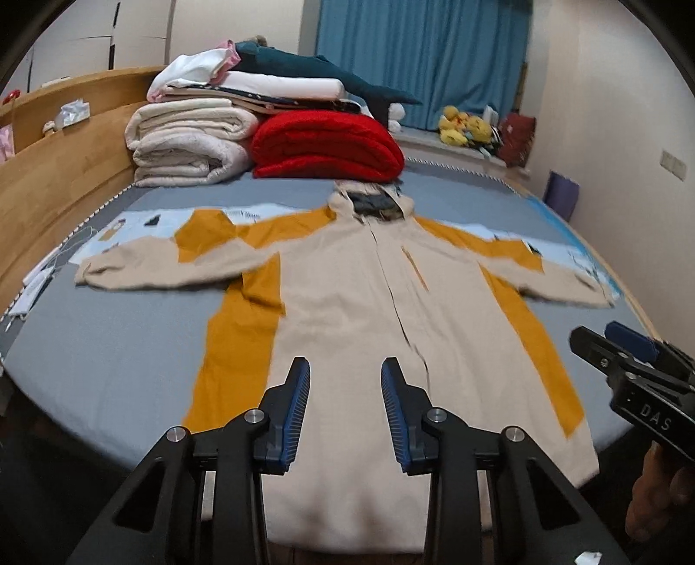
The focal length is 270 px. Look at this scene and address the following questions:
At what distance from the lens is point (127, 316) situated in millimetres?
359

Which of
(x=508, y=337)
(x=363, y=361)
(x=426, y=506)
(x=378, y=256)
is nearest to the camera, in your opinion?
(x=426, y=506)

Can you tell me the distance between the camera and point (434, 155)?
1302 mm

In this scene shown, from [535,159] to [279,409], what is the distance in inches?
73.15

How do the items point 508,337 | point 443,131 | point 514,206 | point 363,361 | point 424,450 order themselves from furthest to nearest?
point 443,131, point 514,206, point 508,337, point 363,361, point 424,450

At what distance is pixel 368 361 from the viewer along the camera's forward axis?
1.101 ft

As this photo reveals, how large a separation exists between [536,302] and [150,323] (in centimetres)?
76.9

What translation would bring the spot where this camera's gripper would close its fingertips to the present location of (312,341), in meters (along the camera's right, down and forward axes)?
(-0.045, 0.029, 0.224)

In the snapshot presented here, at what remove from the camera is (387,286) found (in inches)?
18.53

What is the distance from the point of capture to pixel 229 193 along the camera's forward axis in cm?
78.0

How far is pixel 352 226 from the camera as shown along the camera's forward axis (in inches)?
23.99

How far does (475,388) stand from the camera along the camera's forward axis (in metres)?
0.313

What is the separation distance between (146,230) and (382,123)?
3.315ft

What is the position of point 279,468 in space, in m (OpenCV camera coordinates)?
(-0.018, 0.049, 0.062)

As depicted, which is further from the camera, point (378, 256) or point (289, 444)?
point (378, 256)

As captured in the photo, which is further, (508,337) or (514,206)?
(514,206)

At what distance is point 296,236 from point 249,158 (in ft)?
1.840

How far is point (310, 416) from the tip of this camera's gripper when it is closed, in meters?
0.187

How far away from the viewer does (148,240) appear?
1.669 feet

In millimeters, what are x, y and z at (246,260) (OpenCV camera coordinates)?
(-176, -61, 445)

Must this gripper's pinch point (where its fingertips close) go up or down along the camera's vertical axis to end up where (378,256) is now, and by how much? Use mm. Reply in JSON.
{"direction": "up", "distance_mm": 112}

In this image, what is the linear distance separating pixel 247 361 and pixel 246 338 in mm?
34

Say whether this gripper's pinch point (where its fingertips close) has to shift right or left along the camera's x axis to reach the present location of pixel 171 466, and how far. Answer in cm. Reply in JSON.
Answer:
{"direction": "left", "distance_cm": 4.7}

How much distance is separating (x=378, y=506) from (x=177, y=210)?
883mm

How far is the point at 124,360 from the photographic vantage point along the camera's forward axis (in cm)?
29.6

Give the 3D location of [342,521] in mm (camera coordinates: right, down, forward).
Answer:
(-4, 225, 193)
